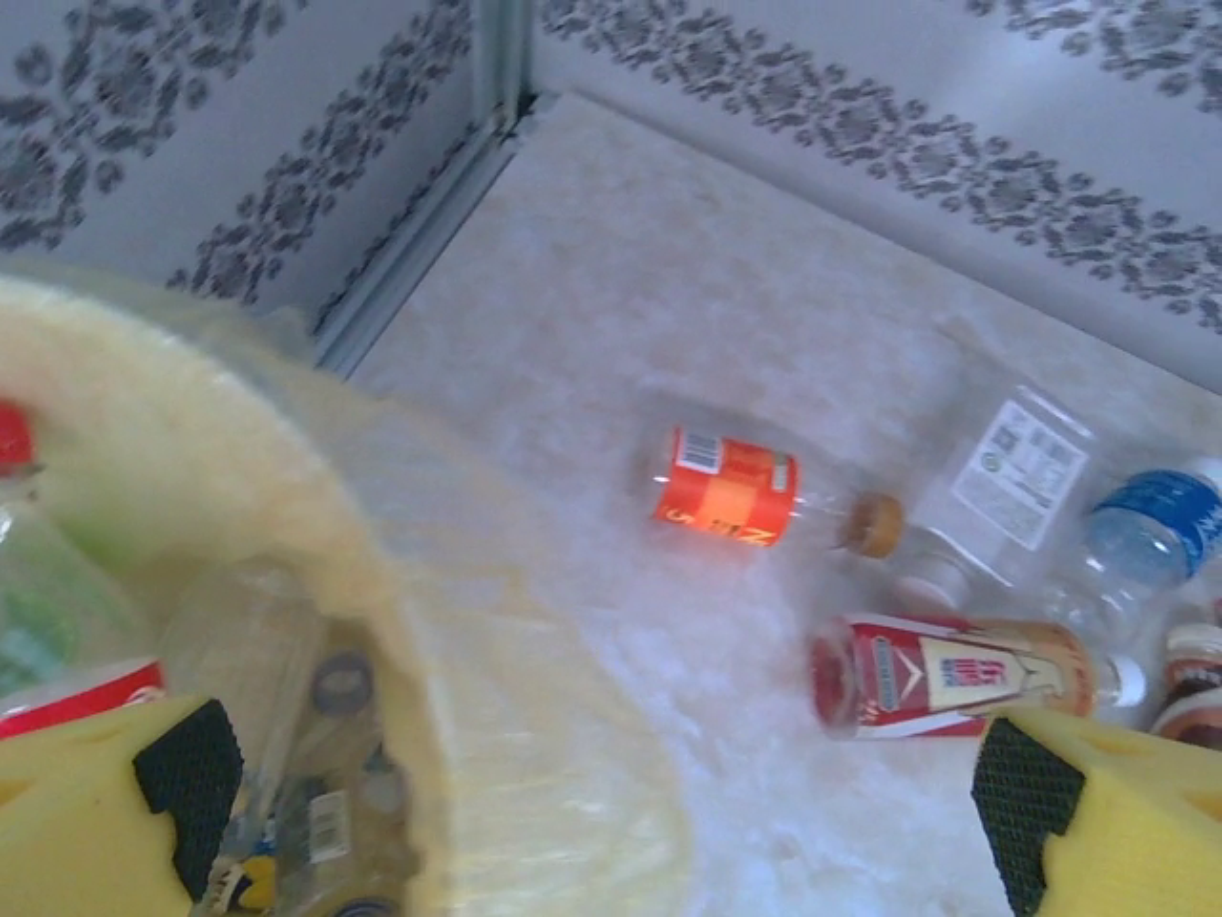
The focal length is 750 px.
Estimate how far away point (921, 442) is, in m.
0.523
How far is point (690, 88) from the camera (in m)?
0.571
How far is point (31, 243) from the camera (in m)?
0.307
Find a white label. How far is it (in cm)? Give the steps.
Pixel: (1020, 472)
Edge pixels: (976, 446), (1060, 502)
Apparent size = √((1060 - 976)² + (502 - 446)²) = 101 px
Physical size ≈ 6.0 cm
Depth = focal length × physical size / apparent size = 750 × 6.0 / 101 = 44.6 cm
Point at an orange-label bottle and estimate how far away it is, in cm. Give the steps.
Pixel: (732, 488)
Edge pixels: (668, 474), (792, 503)
Apparent size = √((792 - 668)² + (503 - 474)²) = 127 px
Physical size ≈ 7.4 cm
Depth = focal length × physical size / apparent size = 750 × 7.4 / 127 = 43.7 cm
